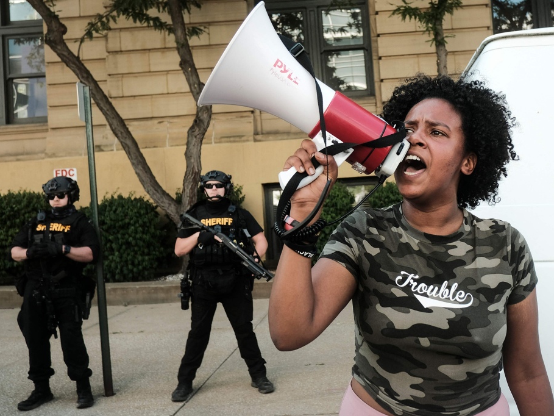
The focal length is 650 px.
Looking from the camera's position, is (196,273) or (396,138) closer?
(396,138)

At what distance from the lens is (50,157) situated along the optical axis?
11.8 m

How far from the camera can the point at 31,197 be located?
10.5 metres

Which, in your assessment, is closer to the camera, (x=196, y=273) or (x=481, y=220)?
(x=481, y=220)

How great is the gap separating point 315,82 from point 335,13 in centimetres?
1081

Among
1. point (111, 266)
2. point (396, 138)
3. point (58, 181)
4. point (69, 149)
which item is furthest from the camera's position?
point (69, 149)

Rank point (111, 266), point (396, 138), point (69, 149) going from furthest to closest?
point (69, 149)
point (111, 266)
point (396, 138)

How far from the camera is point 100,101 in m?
9.94

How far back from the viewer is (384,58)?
11.5 m

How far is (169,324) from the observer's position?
805cm

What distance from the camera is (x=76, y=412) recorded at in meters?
5.01

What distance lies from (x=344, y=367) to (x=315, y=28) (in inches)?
310

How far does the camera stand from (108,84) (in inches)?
461

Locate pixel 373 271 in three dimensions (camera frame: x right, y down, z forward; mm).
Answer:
(283, 185, 1918)

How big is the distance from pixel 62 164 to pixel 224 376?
7129 mm

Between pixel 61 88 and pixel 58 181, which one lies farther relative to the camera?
pixel 61 88

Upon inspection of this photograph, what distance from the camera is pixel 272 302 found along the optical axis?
1.83 meters

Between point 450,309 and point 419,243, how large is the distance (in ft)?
0.72

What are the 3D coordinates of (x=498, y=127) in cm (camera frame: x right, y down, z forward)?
(75, -27, 220)

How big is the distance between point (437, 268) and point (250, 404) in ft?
11.3

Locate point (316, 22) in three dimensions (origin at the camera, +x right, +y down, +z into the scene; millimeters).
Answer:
(731, -3424, 12063)

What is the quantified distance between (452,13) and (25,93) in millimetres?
8355

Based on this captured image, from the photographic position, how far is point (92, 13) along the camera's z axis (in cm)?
1185
